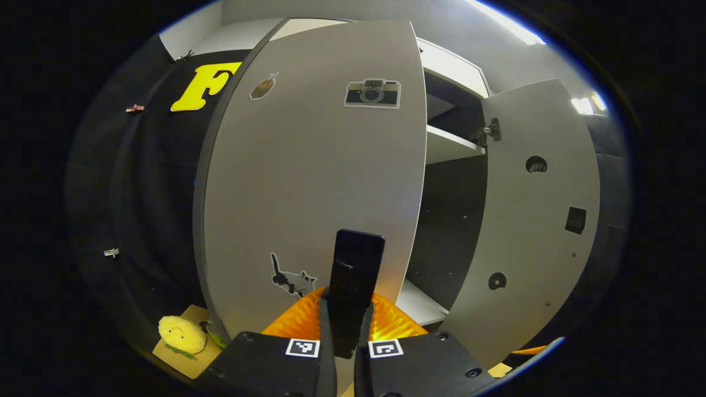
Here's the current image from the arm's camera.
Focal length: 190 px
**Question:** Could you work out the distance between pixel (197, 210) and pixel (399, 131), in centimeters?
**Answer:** 24.1 centimeters

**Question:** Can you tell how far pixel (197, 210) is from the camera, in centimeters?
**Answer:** 17.0 centimeters

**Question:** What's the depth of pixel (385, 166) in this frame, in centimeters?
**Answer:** 15.2 centimeters

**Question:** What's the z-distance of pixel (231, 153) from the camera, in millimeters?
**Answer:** 172 millimeters

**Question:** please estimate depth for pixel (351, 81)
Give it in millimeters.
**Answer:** 160 millimeters

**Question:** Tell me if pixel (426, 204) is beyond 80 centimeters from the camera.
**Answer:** No

